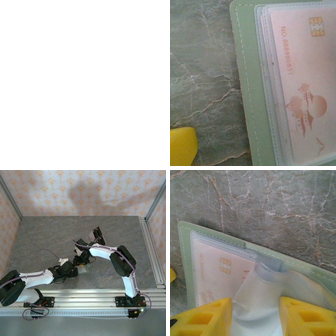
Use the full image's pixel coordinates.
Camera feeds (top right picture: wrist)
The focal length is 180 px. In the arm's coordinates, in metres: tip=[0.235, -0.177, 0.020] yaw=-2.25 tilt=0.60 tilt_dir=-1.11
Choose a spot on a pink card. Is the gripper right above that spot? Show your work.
Pink card: at (316, 91)
Where the gripper would land: (277, 127)
Gap right in the picture ≈ 0.022 m
Gap up in the picture ≈ 0.019 m
Picture right, in the arm's axes = (cos(yaw), sin(yaw)) = (cos(-2.25), sin(-2.25)) = (-0.628, -0.778)
Picture up, in the arm's axes = (-sin(yaw), cos(yaw)) = (0.778, -0.628)
Move = gap right × picture right + gap up × picture up = 0.022 × (-0.628, -0.778) + 0.019 × (0.778, -0.628) = (0.001, -0.029) m
Goal = tip + move = (0.235, -0.177) + (0.001, -0.029) = (0.236, -0.206) m
Distance to move = √(0.001² + (-0.029)²) = 0.029 m
Lined up (within 0.02 m)? 0.029 ≥ 0.02, so no
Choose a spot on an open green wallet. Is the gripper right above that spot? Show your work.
Open green wallet: at (244, 91)
Where the gripper would land: (277, 127)
Gap right in the picture ≈ -0.019 m
Gap up in the picture ≈ 0.020 m
Picture right, in the arm's axes = (cos(yaw), sin(yaw)) = (cos(-2.25), sin(-2.25)) = (-0.628, -0.778)
Picture up, in the arm's axes = (-sin(yaw), cos(yaw)) = (0.778, -0.628)
Move = gap right × picture right + gap up × picture up = -0.019 × (-0.628, -0.778) + 0.020 × (0.778, -0.628) = (0.027, 0.002) m
Goal = tip + move = (0.235, -0.177) + (0.027, 0.002) = (0.262, -0.175) m
Distance to move = √(0.027² + 0.002²) = 0.027 m
Lined up (within 0.02 m)? 0.027 ≥ 0.02, so no
